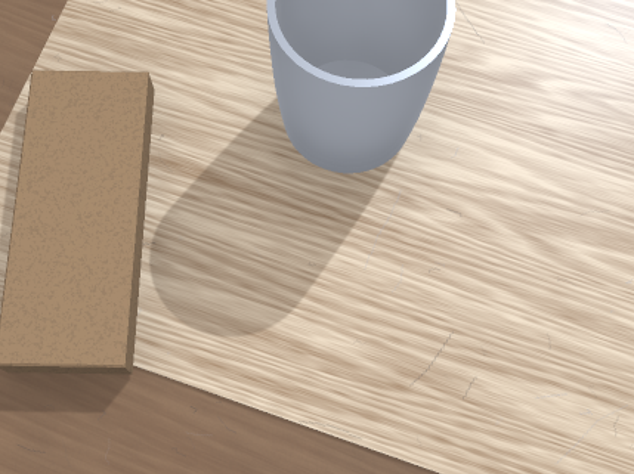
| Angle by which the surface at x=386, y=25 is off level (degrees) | 86° |
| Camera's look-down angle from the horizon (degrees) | 70° |
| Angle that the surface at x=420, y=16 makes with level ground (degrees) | 88° |
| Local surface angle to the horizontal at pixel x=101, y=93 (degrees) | 0° |
